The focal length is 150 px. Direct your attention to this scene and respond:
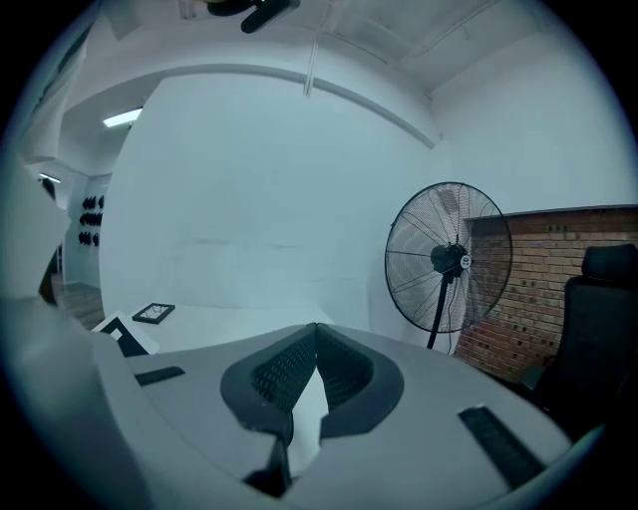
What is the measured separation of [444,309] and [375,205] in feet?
2.421

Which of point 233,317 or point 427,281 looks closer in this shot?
point 233,317

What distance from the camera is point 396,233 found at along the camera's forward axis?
0.662 m

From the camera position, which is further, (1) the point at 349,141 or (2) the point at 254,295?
(1) the point at 349,141

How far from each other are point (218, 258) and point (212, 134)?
0.611 metres

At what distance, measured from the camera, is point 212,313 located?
50.4 centimetres

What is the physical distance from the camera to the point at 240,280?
602 mm

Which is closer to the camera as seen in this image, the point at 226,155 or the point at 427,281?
the point at 226,155

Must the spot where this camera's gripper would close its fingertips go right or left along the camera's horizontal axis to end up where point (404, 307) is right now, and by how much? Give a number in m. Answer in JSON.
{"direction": "right", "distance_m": 0.424}

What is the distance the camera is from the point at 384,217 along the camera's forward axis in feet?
2.847

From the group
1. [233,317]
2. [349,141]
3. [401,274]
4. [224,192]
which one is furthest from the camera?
[349,141]

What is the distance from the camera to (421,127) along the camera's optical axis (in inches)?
38.06

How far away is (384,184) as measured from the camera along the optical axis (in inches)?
34.25

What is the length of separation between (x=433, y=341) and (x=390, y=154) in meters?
1.250

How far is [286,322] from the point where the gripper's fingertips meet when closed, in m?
0.500

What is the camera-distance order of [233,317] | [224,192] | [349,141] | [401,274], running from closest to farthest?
[233,317] < [224,192] < [401,274] < [349,141]

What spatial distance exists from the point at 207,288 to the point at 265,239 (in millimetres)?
334

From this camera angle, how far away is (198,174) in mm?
524

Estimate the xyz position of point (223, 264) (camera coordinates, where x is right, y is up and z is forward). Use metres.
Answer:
(-0.410, -0.053, 0.577)

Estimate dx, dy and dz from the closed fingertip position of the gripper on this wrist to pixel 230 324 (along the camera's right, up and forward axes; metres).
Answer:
(-0.309, -0.204, 0.352)

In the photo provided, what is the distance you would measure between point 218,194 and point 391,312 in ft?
3.868

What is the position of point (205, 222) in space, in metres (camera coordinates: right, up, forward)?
(-0.488, 0.127, 0.547)

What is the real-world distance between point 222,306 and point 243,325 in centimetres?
18.5

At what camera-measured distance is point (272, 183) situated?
64.4 cm

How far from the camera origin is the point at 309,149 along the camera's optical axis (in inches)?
27.51

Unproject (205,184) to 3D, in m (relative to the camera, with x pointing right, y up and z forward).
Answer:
(-0.505, 0.300, 0.539)

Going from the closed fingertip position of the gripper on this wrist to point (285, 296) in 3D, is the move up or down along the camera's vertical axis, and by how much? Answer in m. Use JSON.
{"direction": "down", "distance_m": 0.152}
